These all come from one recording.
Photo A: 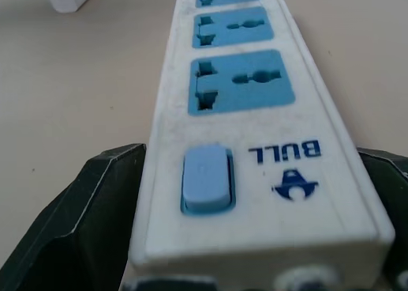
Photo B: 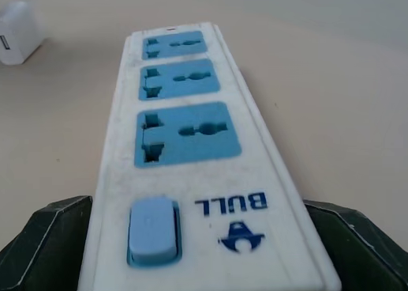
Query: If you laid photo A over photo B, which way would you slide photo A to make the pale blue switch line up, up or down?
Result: Down.
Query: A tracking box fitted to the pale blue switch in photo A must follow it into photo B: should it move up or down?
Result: Down.
